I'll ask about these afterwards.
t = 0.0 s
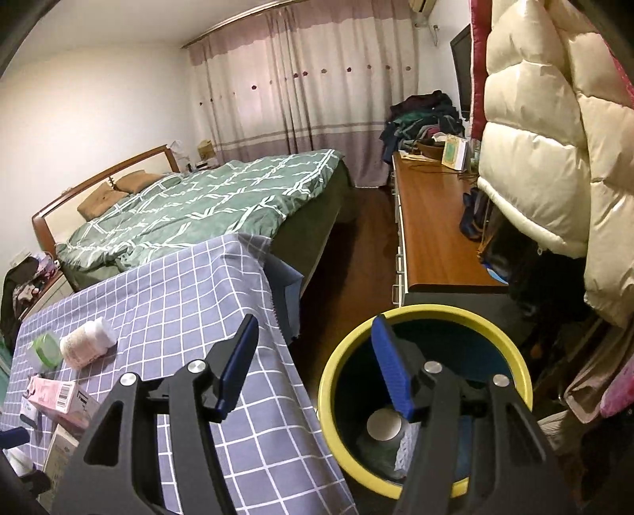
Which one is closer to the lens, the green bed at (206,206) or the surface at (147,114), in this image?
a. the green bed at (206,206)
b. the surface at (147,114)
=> a.
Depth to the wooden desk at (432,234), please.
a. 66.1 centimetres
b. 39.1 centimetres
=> a.
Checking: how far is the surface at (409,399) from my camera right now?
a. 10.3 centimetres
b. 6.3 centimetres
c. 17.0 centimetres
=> b.
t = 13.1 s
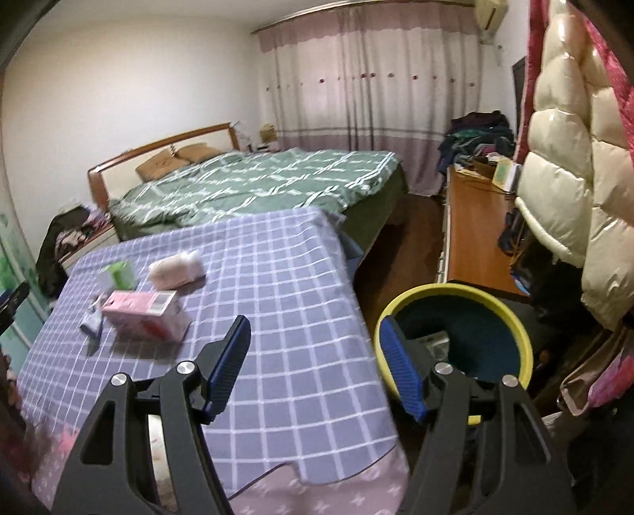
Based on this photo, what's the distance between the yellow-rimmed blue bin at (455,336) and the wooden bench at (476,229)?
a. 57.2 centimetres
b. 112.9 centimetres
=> a.
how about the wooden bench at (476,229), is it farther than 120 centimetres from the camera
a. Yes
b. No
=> b.
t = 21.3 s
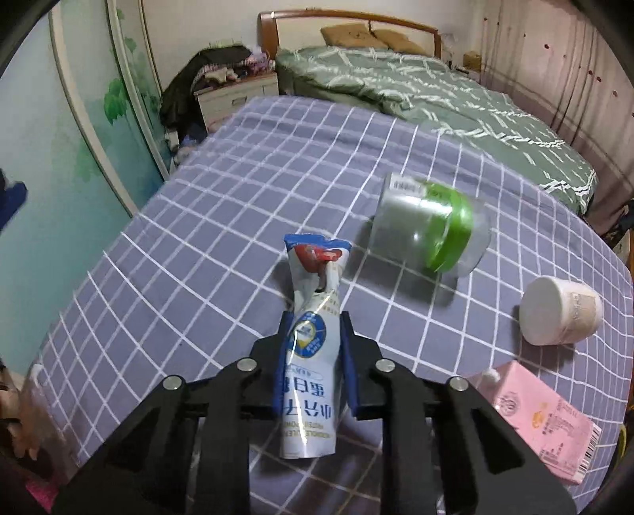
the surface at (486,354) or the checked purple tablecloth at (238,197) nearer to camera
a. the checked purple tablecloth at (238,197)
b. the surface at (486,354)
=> b.
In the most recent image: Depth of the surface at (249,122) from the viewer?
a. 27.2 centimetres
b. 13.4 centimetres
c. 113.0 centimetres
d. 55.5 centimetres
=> a.
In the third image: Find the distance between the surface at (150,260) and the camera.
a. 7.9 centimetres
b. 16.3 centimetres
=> b.
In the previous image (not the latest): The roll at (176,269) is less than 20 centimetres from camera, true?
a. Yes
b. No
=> b.
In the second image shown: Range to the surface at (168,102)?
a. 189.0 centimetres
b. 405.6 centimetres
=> a.
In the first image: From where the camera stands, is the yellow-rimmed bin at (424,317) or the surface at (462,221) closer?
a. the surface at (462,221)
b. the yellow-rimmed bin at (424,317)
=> b.
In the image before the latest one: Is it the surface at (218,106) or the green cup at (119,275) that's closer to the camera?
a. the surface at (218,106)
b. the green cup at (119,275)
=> b.
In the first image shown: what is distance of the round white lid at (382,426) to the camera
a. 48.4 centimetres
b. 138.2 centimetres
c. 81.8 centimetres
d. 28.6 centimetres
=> d.
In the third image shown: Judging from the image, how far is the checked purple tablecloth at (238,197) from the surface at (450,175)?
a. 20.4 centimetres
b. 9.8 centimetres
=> a.
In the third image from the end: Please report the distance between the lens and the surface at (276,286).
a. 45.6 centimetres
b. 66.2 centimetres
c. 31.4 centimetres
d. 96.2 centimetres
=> a.
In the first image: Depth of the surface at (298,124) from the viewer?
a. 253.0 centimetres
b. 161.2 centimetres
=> a.
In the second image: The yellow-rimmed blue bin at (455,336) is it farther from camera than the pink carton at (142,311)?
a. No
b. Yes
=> b.
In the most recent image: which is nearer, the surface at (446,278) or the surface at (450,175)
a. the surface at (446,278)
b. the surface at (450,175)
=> a.
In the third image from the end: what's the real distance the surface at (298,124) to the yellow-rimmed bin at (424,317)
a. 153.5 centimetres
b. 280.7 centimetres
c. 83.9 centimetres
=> b.
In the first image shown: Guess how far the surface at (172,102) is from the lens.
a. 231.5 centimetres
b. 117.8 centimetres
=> a.
